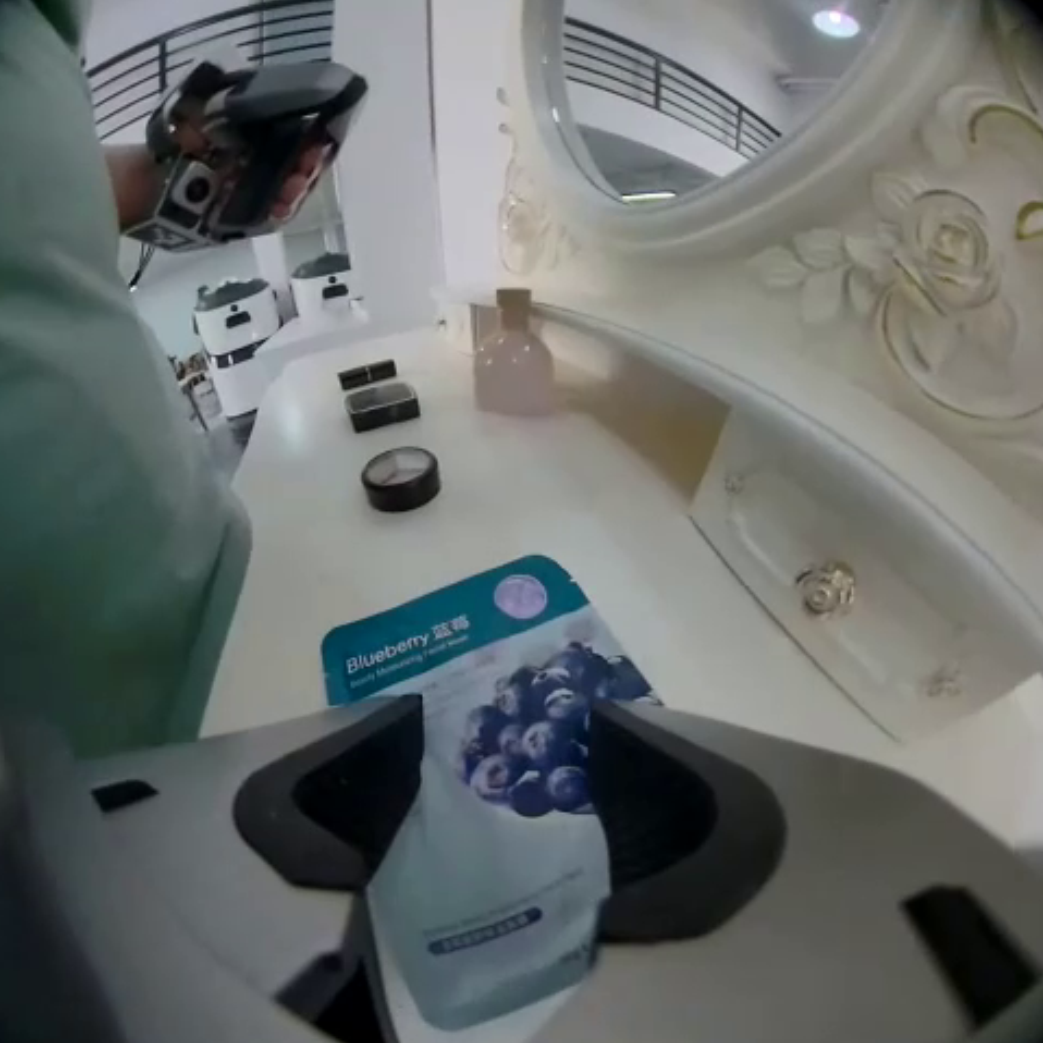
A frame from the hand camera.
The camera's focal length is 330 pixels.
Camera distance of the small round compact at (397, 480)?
7.6 inches
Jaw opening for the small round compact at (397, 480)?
1.9 inches
